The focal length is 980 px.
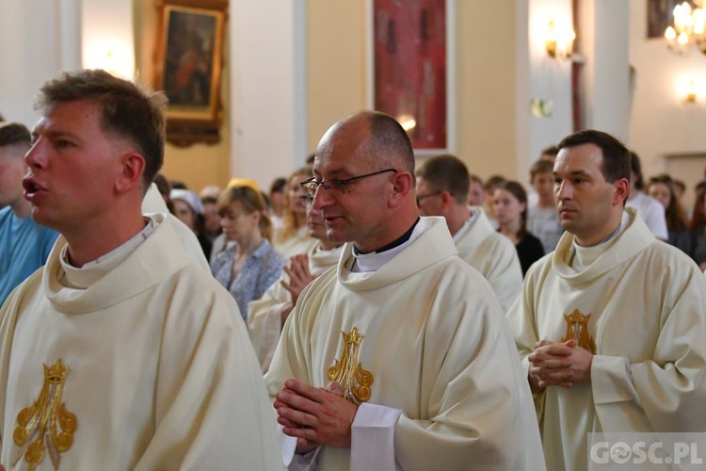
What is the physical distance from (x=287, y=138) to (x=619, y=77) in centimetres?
551

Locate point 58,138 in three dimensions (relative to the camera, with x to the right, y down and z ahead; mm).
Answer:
(-739, -245, 2471)

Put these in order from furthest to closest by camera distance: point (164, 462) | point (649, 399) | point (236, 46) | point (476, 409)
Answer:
point (236, 46) > point (649, 399) > point (476, 409) > point (164, 462)

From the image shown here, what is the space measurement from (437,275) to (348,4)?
389 inches

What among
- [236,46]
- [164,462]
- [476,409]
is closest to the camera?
[164,462]

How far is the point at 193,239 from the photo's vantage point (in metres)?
4.21

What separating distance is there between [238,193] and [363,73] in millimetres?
6532

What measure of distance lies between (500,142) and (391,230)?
32.8ft

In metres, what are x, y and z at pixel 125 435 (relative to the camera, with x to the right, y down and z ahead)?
(-0.56, 0.49, 2.40)

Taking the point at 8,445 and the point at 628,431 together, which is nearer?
the point at 8,445

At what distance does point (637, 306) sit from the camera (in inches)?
166

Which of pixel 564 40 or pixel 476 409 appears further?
pixel 564 40

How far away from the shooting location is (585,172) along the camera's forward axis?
14.5 ft

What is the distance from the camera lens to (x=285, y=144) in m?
12.2

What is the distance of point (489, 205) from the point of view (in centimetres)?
979

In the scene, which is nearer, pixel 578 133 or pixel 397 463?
pixel 397 463

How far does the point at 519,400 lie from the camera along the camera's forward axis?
312 centimetres

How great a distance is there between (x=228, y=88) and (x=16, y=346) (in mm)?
12940

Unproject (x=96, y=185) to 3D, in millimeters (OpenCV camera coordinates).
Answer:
(-647, -127, 2480)

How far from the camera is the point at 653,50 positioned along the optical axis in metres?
23.1

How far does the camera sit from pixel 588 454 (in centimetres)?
431

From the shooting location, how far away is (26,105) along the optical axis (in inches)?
412

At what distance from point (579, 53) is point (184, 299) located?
41.8 ft
